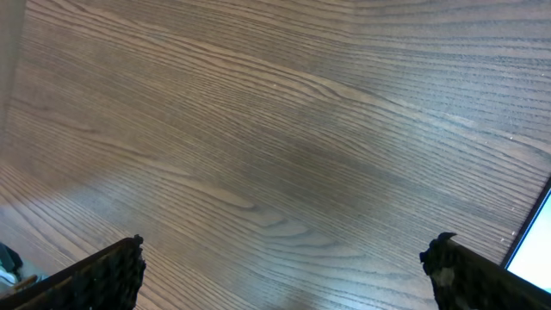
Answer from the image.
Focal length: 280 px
Sideways distance, fingertips to the phone? [centimeters]
=> right by 23.1 centimetres
Which direction, up or down in its own view, must the hand go to point right at the phone?
=> down
7 centimetres forward along the gripper axis — would that still leave it short of the phone? Reply YES or NO.
=> YES
